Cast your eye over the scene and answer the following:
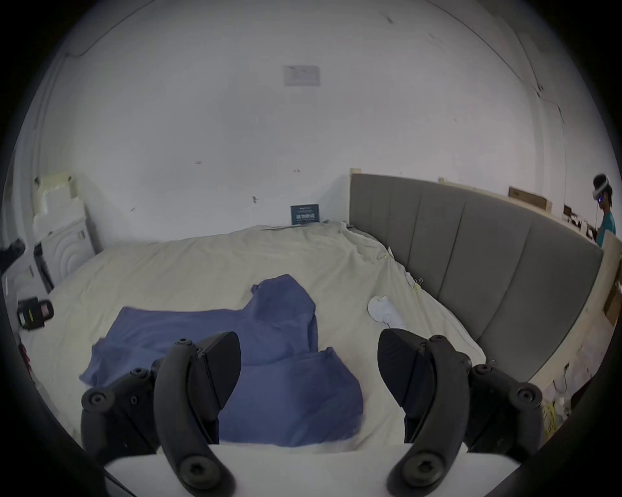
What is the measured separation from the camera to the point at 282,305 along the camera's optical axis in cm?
43.4

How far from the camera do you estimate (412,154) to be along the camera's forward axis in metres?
1.089

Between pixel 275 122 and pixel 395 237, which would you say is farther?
pixel 275 122

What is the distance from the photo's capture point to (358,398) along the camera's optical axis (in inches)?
8.99

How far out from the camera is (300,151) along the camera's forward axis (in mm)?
1002

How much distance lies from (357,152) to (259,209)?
72.0cm

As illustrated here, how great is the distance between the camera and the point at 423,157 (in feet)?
3.632

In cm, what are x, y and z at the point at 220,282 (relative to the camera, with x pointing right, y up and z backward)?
(-29.4, -11.0, -54.7)

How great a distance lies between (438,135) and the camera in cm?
104.3

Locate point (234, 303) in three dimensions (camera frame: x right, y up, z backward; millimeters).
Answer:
(-208, -149, -458)

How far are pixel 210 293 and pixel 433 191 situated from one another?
0.693 metres

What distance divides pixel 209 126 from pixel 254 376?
1228 millimetres

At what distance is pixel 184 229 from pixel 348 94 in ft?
4.538

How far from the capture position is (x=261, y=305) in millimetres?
421

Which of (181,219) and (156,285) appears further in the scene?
(181,219)

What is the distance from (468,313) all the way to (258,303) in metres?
0.487

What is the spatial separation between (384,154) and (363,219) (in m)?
0.584

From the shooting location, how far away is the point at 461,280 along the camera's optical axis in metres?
0.317

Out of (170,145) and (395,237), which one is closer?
(395,237)

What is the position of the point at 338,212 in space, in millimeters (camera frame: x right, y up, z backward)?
(179, 243, -1183)

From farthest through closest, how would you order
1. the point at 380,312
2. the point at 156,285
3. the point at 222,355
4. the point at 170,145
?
the point at 170,145 > the point at 156,285 > the point at 380,312 > the point at 222,355

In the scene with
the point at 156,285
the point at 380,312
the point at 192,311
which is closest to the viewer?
the point at 380,312

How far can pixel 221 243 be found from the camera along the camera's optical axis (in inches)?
34.54
